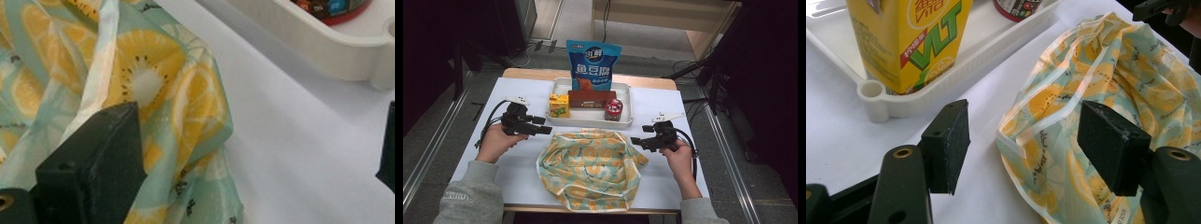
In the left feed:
Would you say the point at (x=262, y=162) is behind the bag @ (x=63, y=81), depth-wise, from the camera's view? Answer yes or no.
=> Yes.
What distance is the point at (x=185, y=21) from the camera at? Use millimeters.
=> 230 millimeters.
Say whether the point at (x=57, y=78) sits closer to the lens than the point at (x=97, y=158) does. Answer yes or no.
=> No.
How far away does the point at (x=366, y=173) sit from the point where this was shot? Use millimeters.
=> 153 millimeters.
depth check: the point at (x=377, y=19) vs the point at (x=356, y=141), which is farther
=> The point at (x=377, y=19).
Tell me how far it is between the point at (x=366, y=173) and the bag @ (x=63, y=81). Use millimeters.
=> 132 millimeters.
